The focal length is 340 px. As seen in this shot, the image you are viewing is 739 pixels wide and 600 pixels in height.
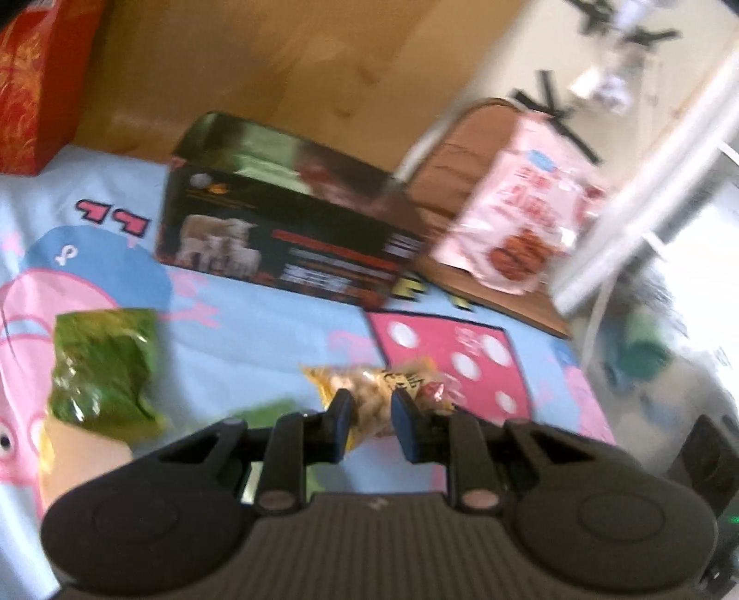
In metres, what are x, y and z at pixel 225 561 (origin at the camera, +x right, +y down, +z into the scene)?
(-0.025, 0.040, 0.041)

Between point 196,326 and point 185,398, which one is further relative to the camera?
point 196,326

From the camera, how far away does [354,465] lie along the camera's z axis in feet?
0.639

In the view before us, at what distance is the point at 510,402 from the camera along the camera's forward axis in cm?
31.6

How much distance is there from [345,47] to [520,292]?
413mm

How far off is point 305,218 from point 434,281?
207 mm

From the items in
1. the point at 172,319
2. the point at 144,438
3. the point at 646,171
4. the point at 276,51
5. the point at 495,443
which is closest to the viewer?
the point at 495,443

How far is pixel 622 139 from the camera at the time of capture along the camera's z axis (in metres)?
0.420

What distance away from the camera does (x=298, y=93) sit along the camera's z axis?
30.8 cm

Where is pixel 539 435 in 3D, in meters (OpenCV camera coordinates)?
(0.044, 0.032, 0.082)

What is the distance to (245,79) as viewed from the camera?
0.277 meters

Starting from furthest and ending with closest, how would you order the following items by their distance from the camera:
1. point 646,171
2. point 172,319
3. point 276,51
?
point 646,171
point 276,51
point 172,319

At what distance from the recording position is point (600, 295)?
1.929ft

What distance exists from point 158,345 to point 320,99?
30.0cm

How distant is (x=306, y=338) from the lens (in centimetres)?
24.1

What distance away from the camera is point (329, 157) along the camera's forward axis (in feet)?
0.954

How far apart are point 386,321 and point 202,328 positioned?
15.7 centimetres

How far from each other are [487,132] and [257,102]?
0.279 m

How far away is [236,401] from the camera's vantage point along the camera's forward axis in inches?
7.17

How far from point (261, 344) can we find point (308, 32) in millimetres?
302

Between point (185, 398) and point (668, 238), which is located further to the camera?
point (668, 238)

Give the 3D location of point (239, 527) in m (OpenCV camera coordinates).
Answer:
(-0.025, 0.038, 0.050)

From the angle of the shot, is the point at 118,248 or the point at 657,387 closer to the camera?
the point at 118,248
